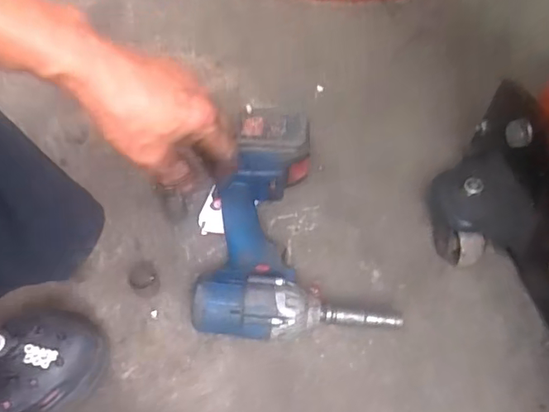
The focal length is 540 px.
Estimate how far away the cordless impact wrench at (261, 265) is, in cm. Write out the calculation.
Edges: (264, 108), (264, 341)
Real size parallel to the image plane ~ 23.9 cm
Apparent size = 341 - 108 = 233 px
Distance from the camera = focal length * real size / apparent size = 540 * 23.9 / 233 = 55.4 cm
